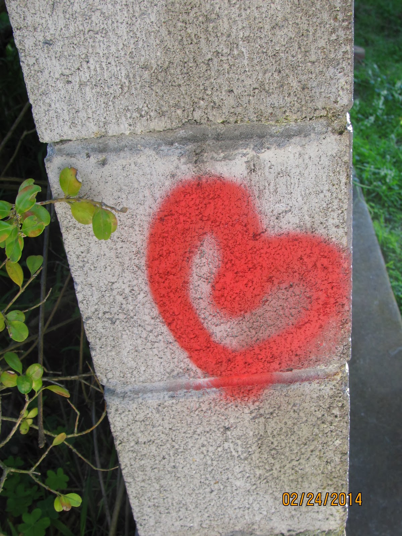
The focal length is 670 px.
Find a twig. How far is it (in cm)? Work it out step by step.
Position in the image: (42, 333)
Opposite edges: (40, 446), (48, 185)
Size in the image = √((48 − 40)² + (446 − 185)²) = 261 px
Physical size ≈ 21.7 cm
Distance = focal length × physical size ÷ size in the image = 670 × 21.7 ÷ 261 = 55.7 cm
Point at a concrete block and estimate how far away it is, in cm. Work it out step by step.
Position in the image: (280, 208)
Opposite edges: (74, 279), (350, 223)
Size in the image = √((350 − 74)² + (279 − 223)²) = 282 px
Physical size ≈ 20.0 cm
Distance = focal length × physical size ÷ size in the image = 670 × 20.0 ÷ 282 = 47.5 cm
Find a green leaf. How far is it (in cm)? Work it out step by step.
Position in the image: (13, 246)
Opposite edges: (13, 262), (14, 226)
Size in the image = √((14 − 13)² + (262 − 226)²) = 36 px
Physical size ≈ 2.3 cm
Distance = focal length × physical size ÷ size in the image = 670 × 2.3 ÷ 36 = 42.8 cm
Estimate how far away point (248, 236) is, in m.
0.472
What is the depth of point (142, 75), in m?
0.433
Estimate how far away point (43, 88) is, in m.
0.436
